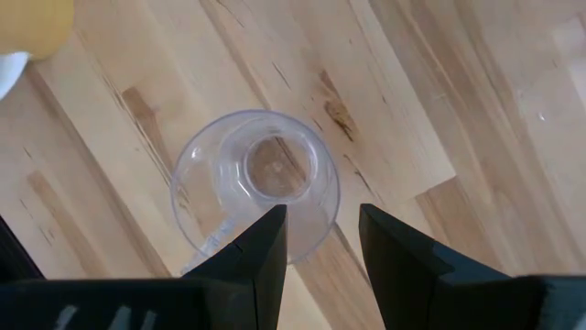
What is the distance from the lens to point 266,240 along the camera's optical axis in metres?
0.07

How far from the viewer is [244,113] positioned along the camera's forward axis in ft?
0.68

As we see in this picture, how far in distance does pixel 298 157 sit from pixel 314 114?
0.03 m

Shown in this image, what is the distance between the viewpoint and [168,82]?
8.17 inches

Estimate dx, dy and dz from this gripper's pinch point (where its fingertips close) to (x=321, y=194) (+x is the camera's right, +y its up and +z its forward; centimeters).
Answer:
(0.6, -0.1, 10.0)

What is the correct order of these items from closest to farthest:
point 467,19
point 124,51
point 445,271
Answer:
point 445,271 → point 467,19 → point 124,51

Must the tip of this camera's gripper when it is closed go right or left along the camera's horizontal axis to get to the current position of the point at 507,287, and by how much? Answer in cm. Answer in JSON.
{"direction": "right", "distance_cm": 1.9}

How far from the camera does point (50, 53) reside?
0.21 m

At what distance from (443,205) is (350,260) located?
0.249 ft

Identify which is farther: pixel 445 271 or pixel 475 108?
pixel 475 108

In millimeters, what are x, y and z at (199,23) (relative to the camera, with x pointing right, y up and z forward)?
(-67, 97, 200)

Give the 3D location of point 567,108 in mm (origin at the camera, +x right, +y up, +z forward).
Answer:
(173, 37, 190)

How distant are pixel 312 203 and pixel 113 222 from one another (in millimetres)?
154

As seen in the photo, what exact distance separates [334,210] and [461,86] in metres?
0.12

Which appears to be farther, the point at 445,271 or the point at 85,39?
the point at 85,39

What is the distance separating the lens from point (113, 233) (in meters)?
0.23

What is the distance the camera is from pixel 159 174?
0.22 metres

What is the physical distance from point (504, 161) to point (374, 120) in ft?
0.30

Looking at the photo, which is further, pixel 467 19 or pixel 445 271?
pixel 467 19

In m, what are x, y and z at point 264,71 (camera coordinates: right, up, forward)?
(-0.023, 0.064, 0.201)

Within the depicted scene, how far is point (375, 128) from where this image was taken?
0.659ft

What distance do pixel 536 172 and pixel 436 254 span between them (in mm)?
182

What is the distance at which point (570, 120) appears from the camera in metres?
0.19

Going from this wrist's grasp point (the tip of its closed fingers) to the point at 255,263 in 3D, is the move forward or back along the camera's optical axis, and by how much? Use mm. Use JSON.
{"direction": "back", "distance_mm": 45}

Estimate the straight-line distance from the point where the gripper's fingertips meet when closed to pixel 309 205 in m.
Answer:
0.10

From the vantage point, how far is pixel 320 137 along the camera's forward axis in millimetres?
204

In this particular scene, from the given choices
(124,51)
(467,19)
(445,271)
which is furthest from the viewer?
(124,51)
